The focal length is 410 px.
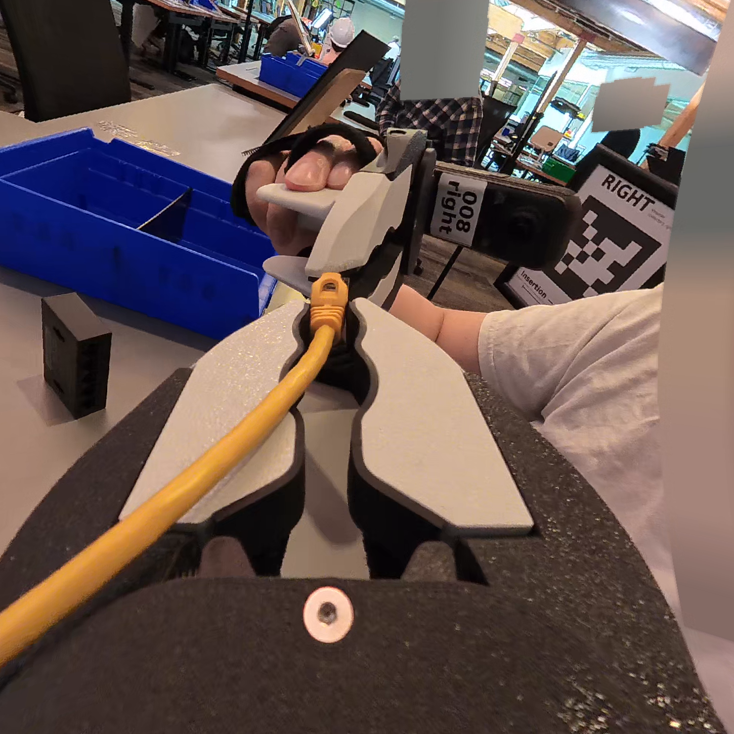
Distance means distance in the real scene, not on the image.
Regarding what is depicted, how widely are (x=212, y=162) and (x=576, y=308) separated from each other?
879mm

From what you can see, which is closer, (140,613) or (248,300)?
(140,613)

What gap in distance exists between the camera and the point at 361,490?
74mm

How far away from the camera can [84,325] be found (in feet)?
0.88

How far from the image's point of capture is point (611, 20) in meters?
4.75

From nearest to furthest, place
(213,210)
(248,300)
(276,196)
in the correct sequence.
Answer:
1. (276,196)
2. (248,300)
3. (213,210)

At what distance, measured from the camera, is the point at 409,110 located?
78.29 inches

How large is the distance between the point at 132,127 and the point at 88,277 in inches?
29.14

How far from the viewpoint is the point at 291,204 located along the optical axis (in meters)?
0.16

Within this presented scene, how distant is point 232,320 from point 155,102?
3.642 ft

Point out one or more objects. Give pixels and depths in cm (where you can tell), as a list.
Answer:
- black-and-white marker [609, 244]: 71.0 cm
- blue divided bin [99, 223]: 34.0 cm
- dark chair [57, 17]: 89.0 cm
- yellow ethernet cord [215, 454]
- small black switch [76, 361]: 27.0 cm

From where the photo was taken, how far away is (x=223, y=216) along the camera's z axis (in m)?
0.53

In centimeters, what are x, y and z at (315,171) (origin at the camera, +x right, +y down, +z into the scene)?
(-2.4, -8.7, 17.1)

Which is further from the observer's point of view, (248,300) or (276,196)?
(248,300)

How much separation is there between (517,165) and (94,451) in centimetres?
485.9

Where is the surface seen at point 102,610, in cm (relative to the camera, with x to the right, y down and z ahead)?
(-3.3, 2.9, 5.0)

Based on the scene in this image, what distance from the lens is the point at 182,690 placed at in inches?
1.77

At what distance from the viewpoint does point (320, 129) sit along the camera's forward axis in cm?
19.1
